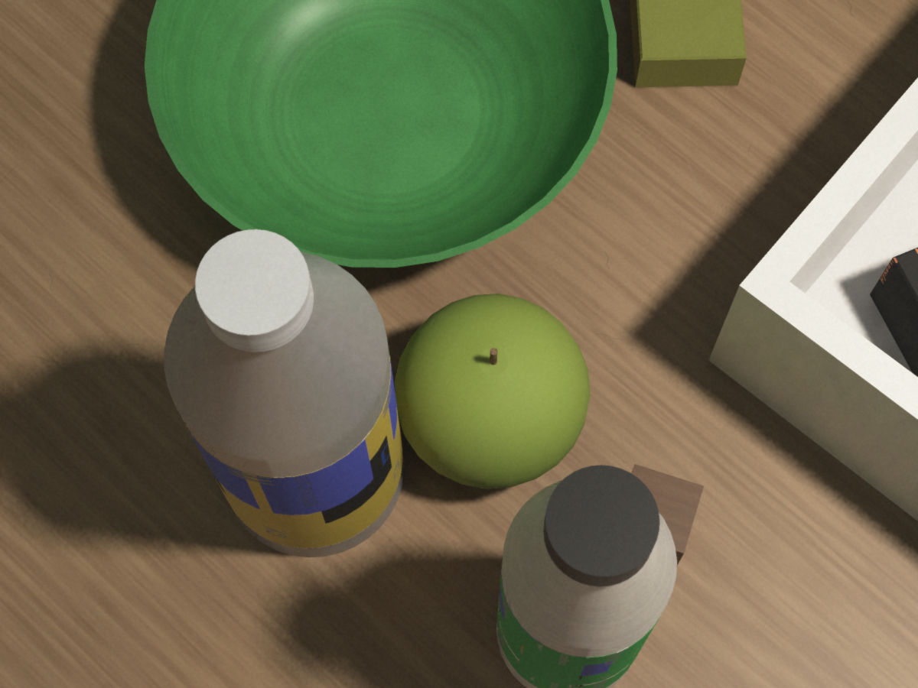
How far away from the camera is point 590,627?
458 mm

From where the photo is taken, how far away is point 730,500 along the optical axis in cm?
59.6

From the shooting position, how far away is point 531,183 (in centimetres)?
61.2

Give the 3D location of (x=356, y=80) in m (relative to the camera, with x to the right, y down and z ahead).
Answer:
(-0.041, -0.105, 0.652)

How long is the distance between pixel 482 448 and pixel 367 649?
3.48 inches

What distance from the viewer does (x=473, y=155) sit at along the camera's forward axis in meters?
0.64

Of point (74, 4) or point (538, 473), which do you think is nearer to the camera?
point (538, 473)

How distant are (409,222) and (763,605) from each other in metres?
0.19

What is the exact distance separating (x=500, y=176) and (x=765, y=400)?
0.13m

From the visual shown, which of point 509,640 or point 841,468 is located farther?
point 841,468

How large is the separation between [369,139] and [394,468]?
0.15 metres

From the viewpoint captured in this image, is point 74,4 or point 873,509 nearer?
point 873,509

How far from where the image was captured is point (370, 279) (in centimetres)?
62.7

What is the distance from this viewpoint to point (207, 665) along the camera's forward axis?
1.892 ft

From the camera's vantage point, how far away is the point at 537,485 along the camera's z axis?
59.8cm

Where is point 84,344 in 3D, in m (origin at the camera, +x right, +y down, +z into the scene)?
(-0.142, 0.000, 0.618)

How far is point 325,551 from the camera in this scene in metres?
0.58
